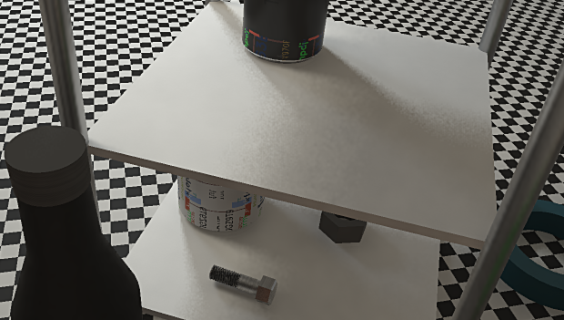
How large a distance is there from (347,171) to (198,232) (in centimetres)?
19.6

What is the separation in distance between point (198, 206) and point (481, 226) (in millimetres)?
242

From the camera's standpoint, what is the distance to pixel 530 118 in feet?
2.312

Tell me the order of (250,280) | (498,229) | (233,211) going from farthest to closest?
(233,211) → (250,280) → (498,229)

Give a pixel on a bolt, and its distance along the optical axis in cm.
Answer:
(246,283), 44.2 cm

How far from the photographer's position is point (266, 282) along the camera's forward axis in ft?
1.438

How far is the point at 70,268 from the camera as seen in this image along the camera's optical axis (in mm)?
240

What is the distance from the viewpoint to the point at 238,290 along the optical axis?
453 millimetres

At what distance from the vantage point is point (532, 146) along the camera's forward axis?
266 millimetres

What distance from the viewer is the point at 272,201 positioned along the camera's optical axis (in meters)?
0.537

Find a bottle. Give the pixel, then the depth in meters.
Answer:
(68,262), 0.237 meters

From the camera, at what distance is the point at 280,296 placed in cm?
45.2

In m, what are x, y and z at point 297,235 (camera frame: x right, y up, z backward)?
(0.013, -0.067, -0.506)

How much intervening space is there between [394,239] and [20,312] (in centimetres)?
33.8

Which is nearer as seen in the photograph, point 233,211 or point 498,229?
point 498,229

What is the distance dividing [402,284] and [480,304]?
145 millimetres

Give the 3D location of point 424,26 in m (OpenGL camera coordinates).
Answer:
(0.221, 0.207, -0.891)

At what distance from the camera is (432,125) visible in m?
0.396

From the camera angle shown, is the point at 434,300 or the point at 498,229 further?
the point at 434,300
